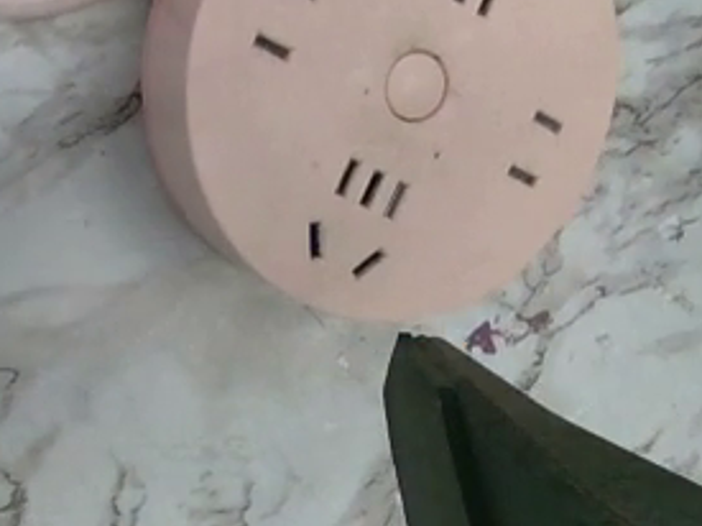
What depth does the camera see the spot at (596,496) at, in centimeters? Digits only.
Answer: 9.2
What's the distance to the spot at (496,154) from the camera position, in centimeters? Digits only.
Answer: 22.0
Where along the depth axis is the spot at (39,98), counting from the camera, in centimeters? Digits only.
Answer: 20.3
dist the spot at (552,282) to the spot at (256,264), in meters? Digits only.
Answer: 0.099
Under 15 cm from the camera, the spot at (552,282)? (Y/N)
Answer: N
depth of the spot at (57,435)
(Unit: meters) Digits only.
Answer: 0.219
